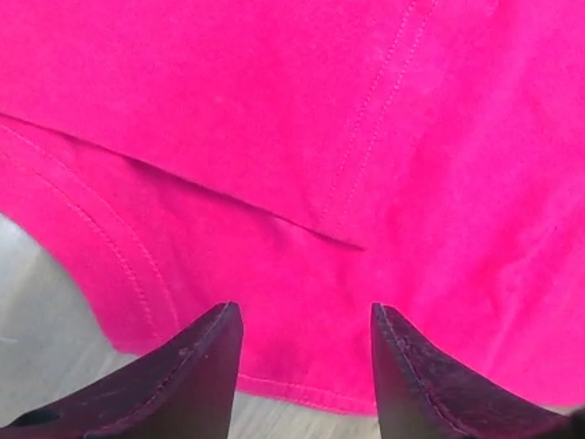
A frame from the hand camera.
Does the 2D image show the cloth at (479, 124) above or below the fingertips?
In the 2D image, the cloth at (479, 124) is above the fingertips.
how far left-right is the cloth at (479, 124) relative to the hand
The TCP must translate sideways to align with the cloth, by 2.6 inches right.
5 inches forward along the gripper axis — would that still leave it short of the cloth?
no
